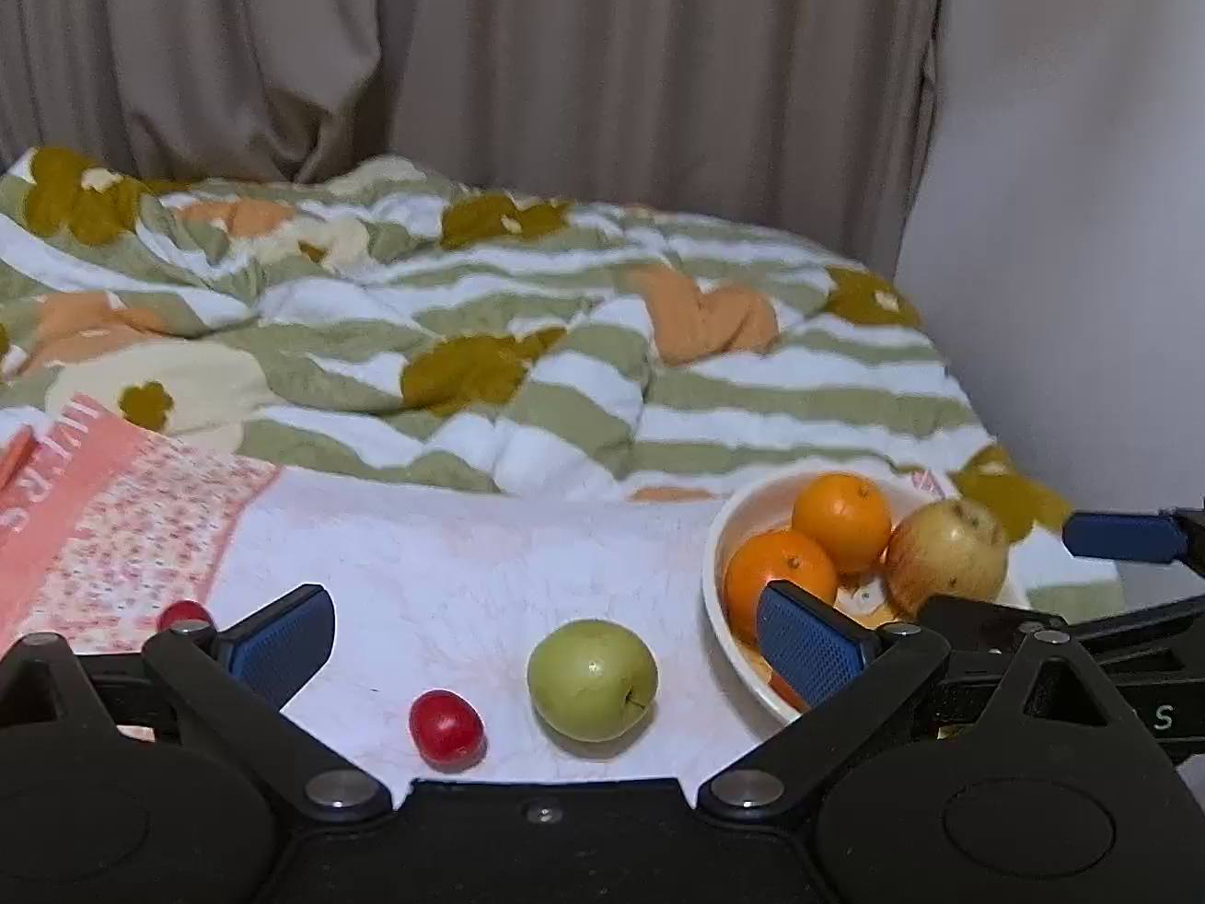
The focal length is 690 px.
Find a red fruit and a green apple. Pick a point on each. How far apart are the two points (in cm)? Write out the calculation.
Red fruit: at (445, 729), depth: about 26.5 cm
Green apple: at (593, 676), depth: about 26.8 cm
Offset across the image: about 6.6 cm
Depth offset = 26.8 - 26.5 = 0.3 cm
Total distance = sqrt(offset across the image^2 + depth offset^2) = sqrt(6.6^2 + 0.3^2) = 6.6 cm
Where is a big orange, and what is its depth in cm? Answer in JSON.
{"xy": [787, 555], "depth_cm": 31.5}
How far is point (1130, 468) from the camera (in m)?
0.657
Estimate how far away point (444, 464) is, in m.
0.634
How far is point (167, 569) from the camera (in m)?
0.336
